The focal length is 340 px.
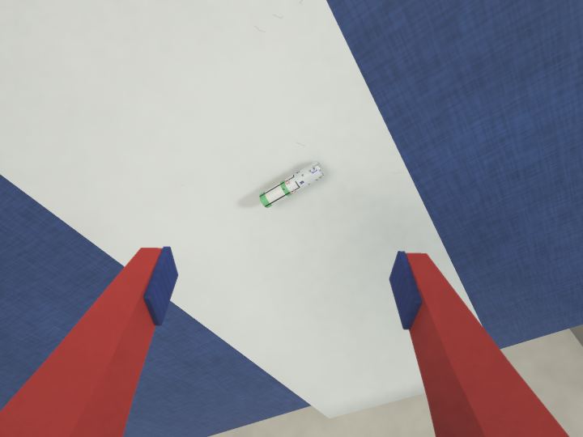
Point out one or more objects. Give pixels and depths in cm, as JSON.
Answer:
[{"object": "battery", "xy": [292, 184], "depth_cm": 21.2}]

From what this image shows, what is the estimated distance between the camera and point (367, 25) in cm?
16.7

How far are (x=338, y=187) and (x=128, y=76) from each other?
13.6 centimetres

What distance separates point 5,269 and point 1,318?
0.241 feet

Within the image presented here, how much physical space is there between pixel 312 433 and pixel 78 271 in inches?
21.56

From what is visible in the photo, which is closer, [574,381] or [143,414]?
[143,414]

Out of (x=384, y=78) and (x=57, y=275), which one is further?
(x=57, y=275)

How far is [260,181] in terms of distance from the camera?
222mm

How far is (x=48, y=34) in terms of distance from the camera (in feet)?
0.551

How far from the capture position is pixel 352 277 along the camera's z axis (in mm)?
280

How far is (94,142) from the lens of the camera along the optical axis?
0.204 m

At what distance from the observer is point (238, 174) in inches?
8.59

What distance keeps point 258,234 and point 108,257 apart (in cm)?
11.9

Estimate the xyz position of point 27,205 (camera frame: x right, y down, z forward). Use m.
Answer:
(-0.178, -0.009, 0.232)

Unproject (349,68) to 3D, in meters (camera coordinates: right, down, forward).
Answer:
(0.030, -0.079, 0.179)

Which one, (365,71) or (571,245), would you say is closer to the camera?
(365,71)

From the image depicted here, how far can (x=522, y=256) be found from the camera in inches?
10.52

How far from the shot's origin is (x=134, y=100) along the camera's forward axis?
188 mm
